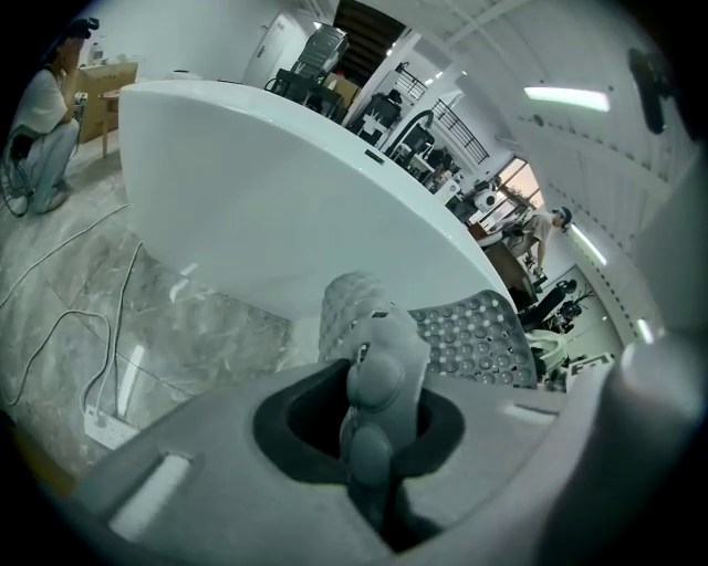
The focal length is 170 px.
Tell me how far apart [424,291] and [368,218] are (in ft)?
0.831

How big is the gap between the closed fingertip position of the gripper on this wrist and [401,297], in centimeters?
35.7

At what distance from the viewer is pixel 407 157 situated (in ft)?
7.915

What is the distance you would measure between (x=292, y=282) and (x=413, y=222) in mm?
322

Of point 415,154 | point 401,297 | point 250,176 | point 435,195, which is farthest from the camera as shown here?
point 415,154

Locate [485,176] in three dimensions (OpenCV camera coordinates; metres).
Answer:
(5.999, -4.634, 5.716)

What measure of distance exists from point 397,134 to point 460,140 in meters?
6.360

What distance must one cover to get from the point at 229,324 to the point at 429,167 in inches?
127.19

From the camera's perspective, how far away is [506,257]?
120.0 centimetres

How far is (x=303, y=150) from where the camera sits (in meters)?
0.202

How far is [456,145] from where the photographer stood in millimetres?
5534

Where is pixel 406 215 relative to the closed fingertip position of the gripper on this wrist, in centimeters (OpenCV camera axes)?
(8.4, -16.2, 16.1)

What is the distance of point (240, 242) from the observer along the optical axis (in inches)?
13.07

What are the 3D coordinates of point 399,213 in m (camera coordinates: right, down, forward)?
(0.080, -0.110, 0.271)

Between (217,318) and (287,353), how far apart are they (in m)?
0.261

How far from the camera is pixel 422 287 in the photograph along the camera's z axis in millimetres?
409

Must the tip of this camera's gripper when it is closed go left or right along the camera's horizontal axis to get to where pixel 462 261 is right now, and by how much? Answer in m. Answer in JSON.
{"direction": "right", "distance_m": 0.240}

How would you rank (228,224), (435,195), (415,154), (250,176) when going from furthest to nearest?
(415,154) > (435,195) > (228,224) > (250,176)

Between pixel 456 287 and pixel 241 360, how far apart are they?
66.2cm

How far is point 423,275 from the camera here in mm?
377

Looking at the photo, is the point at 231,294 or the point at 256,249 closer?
the point at 256,249

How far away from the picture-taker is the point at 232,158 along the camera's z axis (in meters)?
0.201

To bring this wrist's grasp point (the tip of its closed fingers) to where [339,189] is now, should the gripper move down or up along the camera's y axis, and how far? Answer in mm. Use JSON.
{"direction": "up", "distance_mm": 193}

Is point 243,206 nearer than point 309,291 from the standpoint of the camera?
Yes

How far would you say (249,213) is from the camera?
0.916 ft

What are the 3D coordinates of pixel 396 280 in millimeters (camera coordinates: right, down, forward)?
(104, 6, 394)

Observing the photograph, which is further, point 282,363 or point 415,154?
point 415,154
